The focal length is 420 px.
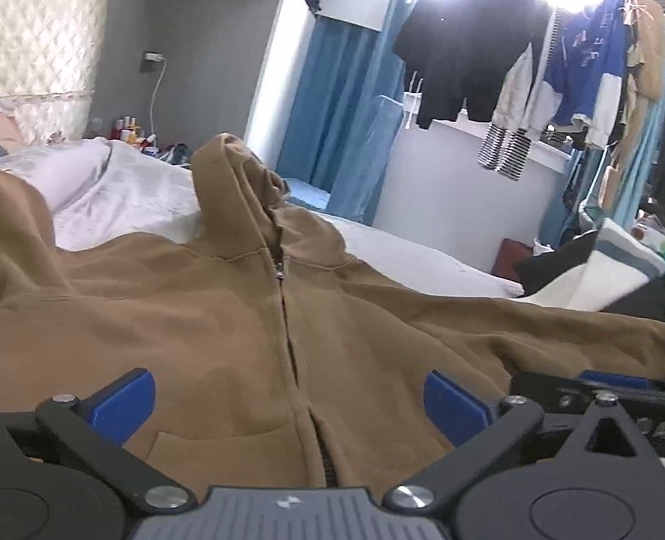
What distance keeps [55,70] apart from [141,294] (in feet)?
3.169

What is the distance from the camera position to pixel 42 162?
606 millimetres

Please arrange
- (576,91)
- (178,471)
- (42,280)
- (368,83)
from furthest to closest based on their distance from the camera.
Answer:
(368,83), (576,91), (42,280), (178,471)

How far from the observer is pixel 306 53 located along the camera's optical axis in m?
2.409

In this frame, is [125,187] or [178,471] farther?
[125,187]

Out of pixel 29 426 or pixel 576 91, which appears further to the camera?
pixel 576 91

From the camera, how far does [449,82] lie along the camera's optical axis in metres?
1.508

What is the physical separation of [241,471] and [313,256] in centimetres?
46.2

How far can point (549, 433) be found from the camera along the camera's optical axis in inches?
3.29

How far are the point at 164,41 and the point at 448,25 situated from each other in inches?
48.43

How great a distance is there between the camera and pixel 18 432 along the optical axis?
7.0 centimetres

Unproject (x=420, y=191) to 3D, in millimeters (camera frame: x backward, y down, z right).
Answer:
(-2707, -520, 586)

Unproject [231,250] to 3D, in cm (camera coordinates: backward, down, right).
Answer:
(-68.4, -3.3, -16.7)

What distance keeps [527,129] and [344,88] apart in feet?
3.995

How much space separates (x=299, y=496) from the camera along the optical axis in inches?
2.38

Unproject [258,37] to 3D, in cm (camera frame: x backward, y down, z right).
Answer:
(-158.6, -100.5, -29.7)

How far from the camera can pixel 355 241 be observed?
942 mm

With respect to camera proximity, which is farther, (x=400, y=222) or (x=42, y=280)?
(x=400, y=222)

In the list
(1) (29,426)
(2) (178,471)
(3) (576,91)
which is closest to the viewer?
(1) (29,426)

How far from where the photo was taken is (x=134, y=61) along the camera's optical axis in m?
1.474

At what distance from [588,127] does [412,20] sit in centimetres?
115.0

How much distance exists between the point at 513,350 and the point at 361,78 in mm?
2340

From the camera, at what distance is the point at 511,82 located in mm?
1673
